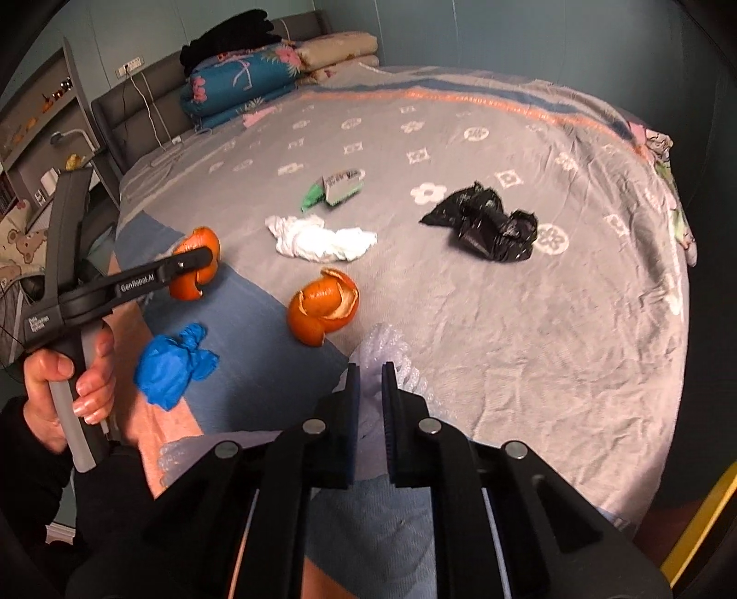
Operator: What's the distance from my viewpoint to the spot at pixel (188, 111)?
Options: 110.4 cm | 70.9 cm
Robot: 110.4 cm
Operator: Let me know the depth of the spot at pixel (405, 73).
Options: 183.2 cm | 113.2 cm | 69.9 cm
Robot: 113.2 cm
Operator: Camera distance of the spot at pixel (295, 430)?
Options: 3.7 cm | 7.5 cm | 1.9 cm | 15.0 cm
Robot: 7.5 cm
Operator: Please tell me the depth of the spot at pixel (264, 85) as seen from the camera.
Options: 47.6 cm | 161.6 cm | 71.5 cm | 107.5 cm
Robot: 107.5 cm
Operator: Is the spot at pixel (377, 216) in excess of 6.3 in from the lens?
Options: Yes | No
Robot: Yes
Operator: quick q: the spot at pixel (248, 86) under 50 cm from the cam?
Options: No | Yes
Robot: No
